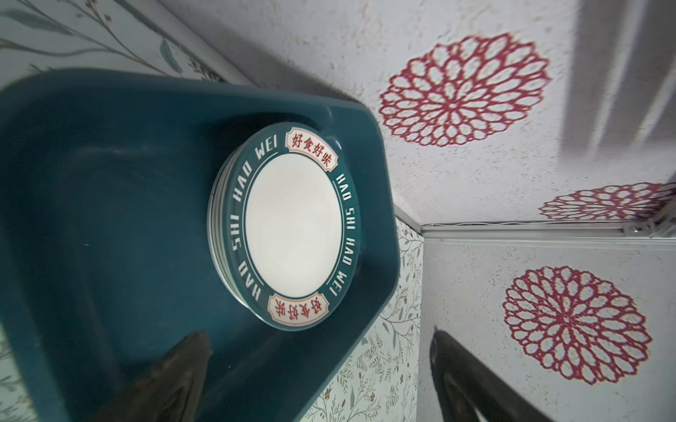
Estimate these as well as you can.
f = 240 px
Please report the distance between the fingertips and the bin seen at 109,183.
~174 mm
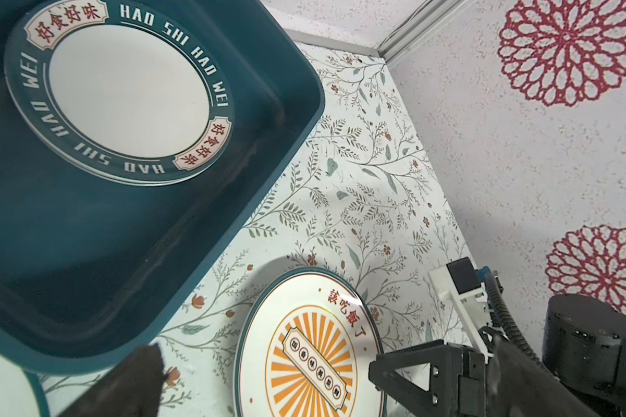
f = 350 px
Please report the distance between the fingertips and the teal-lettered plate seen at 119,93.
~308 mm
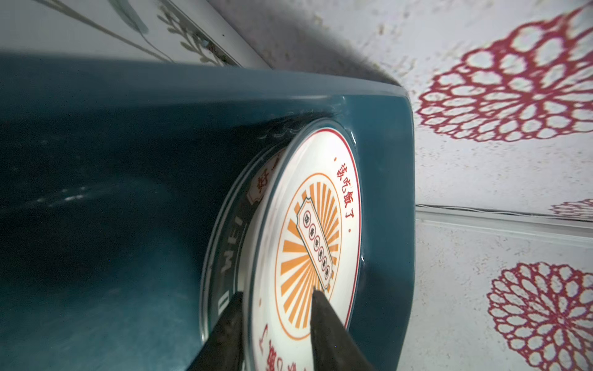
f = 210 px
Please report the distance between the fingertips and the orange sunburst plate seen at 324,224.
~81 mm
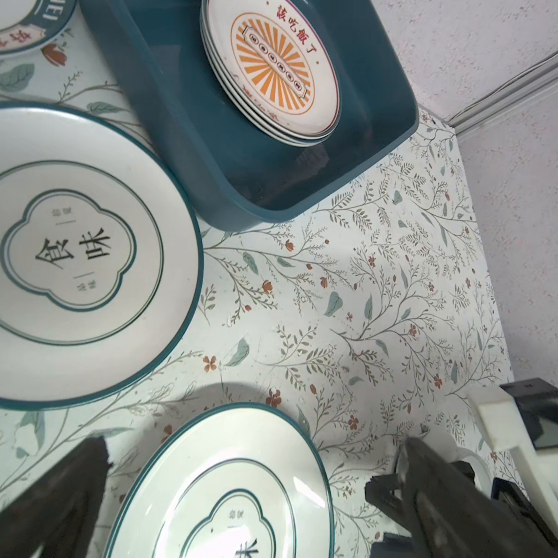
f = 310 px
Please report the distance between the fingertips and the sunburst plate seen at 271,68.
~352 mm
